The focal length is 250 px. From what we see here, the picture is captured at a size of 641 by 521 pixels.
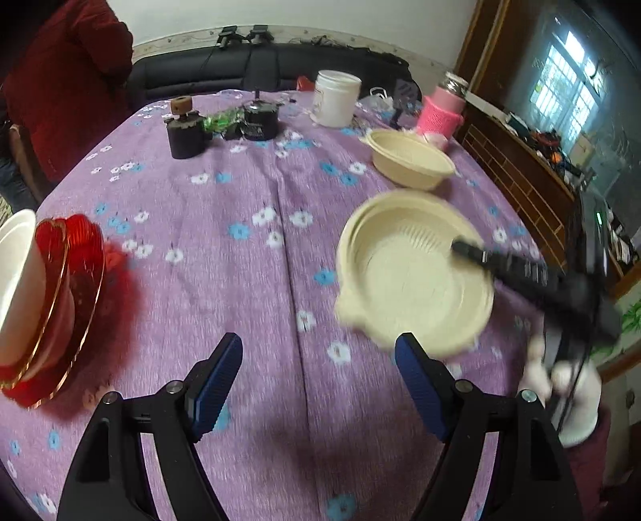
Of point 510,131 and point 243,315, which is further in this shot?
point 510,131

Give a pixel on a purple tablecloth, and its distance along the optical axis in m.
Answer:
(248, 281), 0.209 m

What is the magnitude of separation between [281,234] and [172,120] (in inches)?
10.62

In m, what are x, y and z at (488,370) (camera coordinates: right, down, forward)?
(0.171, 0.102, 0.190)

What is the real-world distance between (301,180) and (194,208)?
0.136 meters

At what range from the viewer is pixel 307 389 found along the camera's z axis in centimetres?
16.7

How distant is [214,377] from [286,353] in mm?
106

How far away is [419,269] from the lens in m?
0.220

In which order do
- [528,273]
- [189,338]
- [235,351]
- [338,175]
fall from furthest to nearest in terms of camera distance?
[338,175] → [189,338] → [528,273] → [235,351]

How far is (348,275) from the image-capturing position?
0.597ft

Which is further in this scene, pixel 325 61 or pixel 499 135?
pixel 325 61

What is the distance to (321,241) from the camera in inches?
9.88

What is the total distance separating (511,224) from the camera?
0.333m

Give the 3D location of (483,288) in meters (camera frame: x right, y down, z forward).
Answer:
(0.146, 0.017, 0.184)

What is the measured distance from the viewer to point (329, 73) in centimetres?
35.7

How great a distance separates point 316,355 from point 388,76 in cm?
156.7

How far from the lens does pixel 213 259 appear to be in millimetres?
216

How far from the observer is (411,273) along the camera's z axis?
0.216 m
